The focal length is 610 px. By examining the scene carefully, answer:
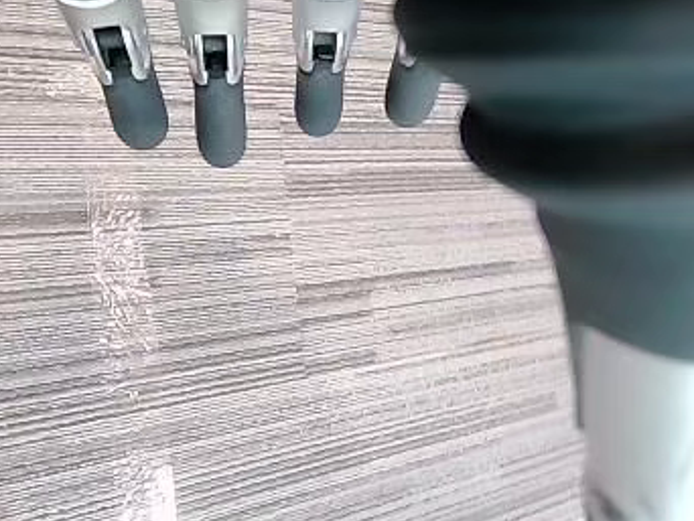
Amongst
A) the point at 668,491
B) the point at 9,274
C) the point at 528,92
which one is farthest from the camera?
the point at 9,274

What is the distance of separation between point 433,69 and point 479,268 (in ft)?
2.56

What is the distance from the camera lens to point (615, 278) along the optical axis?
0.07 m

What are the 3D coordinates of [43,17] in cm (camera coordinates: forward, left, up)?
(52.5, 27.8, 22.4)

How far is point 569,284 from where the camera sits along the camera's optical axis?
0.08 m

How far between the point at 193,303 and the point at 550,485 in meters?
0.57

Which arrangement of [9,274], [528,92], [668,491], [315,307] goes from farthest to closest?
[315,307], [9,274], [668,491], [528,92]

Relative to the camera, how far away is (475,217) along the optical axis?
2.729 feet

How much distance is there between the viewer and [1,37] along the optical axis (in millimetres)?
504

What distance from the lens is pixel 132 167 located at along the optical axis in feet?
1.87

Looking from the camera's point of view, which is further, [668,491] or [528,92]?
[668,491]

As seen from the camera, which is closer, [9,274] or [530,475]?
[9,274]

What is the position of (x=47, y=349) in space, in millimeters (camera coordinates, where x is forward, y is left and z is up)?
(525, 268, -80)

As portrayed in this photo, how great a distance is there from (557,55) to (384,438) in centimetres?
71.2

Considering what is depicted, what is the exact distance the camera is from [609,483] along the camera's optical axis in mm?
89

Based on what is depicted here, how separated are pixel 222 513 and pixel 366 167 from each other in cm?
40.8

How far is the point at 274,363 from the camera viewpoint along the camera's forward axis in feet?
2.15

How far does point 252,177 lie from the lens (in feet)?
2.12

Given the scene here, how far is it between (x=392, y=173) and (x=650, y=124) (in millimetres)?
702

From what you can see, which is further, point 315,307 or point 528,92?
point 315,307

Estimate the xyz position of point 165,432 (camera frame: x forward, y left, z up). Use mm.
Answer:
(585, 176, -166)

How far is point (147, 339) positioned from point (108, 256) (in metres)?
0.09

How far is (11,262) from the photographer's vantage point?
50.9cm
